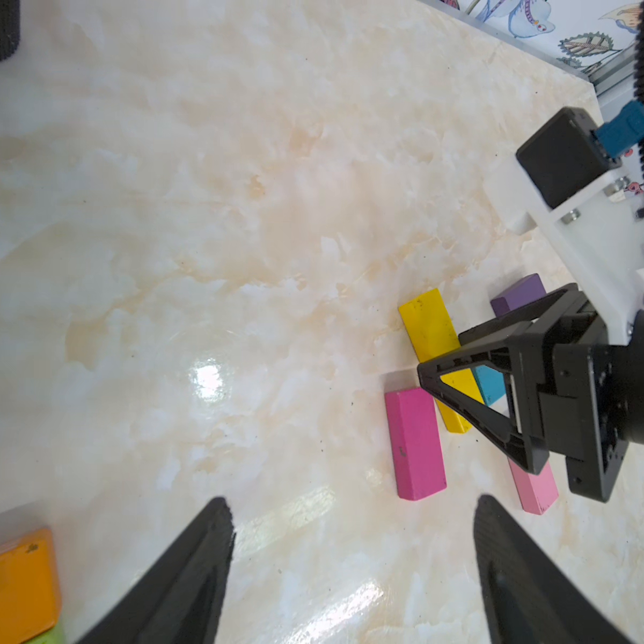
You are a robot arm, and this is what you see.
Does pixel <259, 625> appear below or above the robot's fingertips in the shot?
below
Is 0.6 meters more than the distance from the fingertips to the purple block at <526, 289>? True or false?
true
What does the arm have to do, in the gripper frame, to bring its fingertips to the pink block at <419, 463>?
right by 0.039 meters, down by 0.086 meters and forward by 0.095 meters
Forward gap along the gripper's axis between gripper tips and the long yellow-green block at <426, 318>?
approximately 0.155 meters
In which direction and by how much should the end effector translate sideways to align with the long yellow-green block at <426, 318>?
right by 0.048 meters
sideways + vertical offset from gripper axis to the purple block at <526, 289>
right by 0.149 meters and down by 0.035 meters
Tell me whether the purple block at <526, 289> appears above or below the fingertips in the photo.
above
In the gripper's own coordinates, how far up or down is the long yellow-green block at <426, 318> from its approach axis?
down by 0.025 meters
